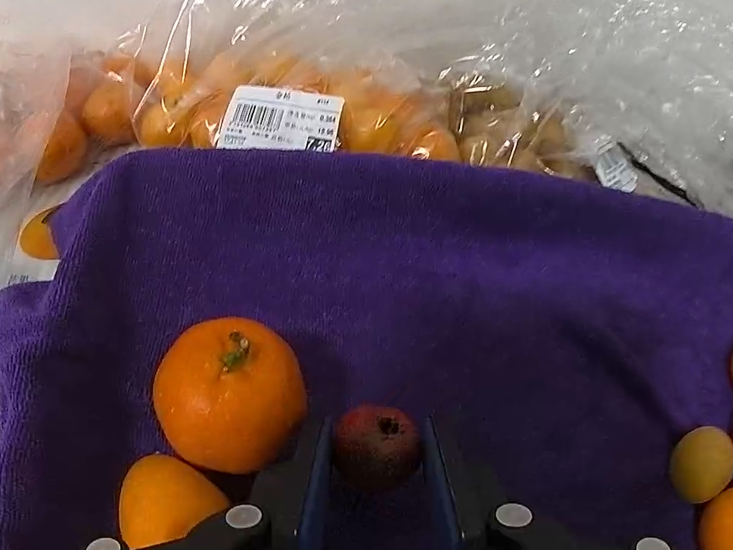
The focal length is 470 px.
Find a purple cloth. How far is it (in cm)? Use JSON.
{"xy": [579, 321], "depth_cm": 18.1}
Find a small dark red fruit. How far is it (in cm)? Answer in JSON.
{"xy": [377, 448], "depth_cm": 10.8}
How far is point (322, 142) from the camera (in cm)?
19.9
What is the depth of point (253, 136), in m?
0.200
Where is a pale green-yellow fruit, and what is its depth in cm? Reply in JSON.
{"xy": [705, 455], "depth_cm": 12.8}
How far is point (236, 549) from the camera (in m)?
0.070
